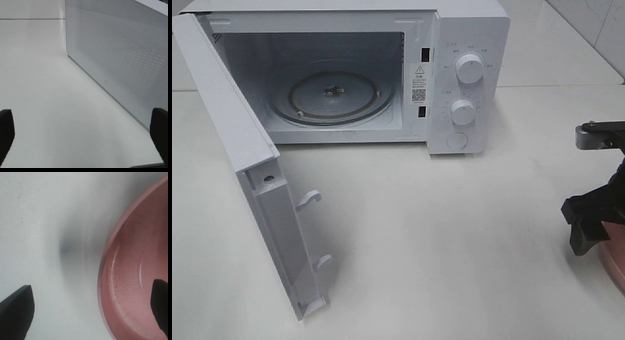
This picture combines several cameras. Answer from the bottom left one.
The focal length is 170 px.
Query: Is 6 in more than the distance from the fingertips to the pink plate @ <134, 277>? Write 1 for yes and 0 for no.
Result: 1
